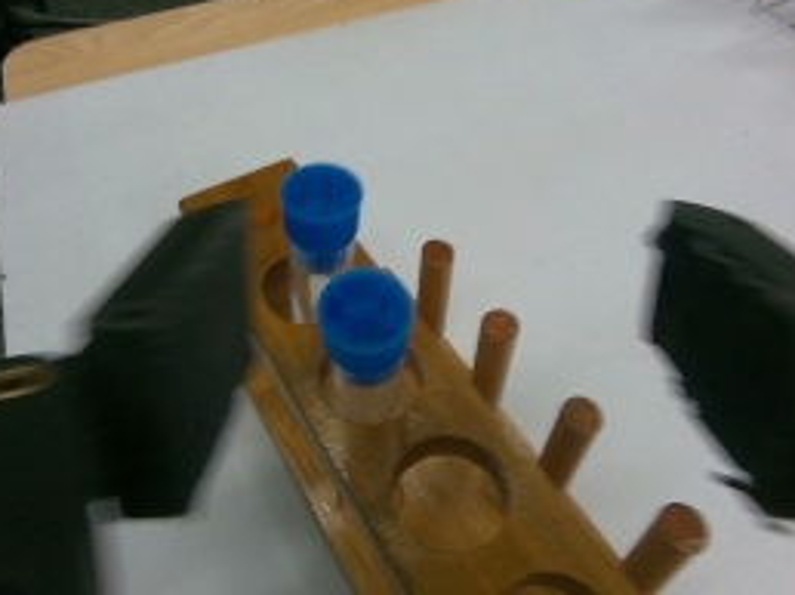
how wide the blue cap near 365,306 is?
around 0.6in
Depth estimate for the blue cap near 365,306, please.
around 4.7in
